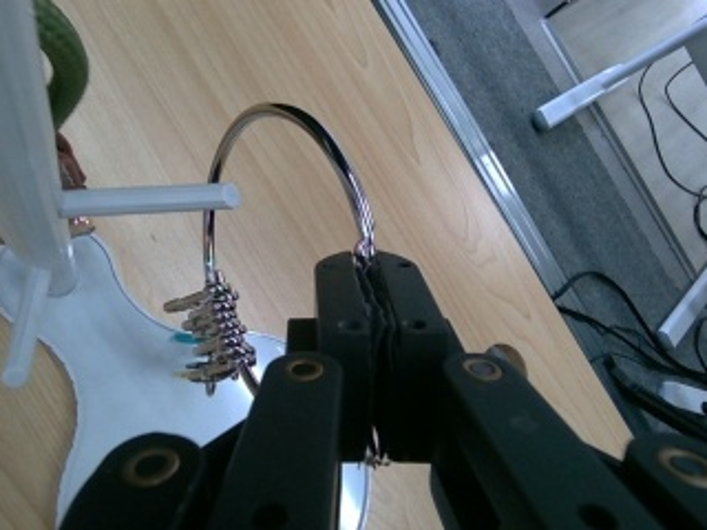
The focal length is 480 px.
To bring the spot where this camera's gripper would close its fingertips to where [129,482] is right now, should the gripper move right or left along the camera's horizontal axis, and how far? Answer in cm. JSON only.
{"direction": "left", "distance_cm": 2.6}

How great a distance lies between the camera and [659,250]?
62.41 inches

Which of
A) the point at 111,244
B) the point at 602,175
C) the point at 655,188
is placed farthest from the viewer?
the point at 655,188

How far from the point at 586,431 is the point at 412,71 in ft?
1.08

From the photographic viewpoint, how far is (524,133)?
4.569ft

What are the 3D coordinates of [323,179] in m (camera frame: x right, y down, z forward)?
(-0.021, -0.059, 0.334)

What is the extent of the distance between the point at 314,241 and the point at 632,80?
179.1 cm

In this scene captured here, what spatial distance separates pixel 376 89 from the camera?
37.1cm

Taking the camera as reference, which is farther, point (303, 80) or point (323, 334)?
point (303, 80)

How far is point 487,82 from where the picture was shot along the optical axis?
1355 mm

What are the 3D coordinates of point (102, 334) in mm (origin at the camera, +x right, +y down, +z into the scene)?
(-130, 36, 241)

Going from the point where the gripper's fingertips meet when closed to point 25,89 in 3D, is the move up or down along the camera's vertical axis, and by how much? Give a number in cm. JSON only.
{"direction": "up", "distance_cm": 3.4}

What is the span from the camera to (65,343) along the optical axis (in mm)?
230

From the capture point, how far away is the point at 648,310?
1502mm

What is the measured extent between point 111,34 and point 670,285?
5.716 feet

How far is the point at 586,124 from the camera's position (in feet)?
5.02

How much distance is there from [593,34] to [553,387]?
162.5cm

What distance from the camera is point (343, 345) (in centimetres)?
8.0

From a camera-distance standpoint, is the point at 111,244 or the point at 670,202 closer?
the point at 111,244

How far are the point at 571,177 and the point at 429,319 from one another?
5.008 ft

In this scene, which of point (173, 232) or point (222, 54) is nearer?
point (173, 232)

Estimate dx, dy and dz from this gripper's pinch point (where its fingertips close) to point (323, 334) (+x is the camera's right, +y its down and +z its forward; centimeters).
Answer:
(-0.6, 0.5, -3.3)

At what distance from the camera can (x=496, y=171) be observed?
4.290 feet

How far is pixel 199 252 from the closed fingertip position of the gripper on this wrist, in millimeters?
195

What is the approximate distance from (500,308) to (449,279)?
5.3cm

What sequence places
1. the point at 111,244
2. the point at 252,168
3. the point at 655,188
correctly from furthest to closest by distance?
the point at 655,188, the point at 252,168, the point at 111,244

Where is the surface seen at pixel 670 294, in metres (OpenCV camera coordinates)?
(0.992, 0.094, 1.568)
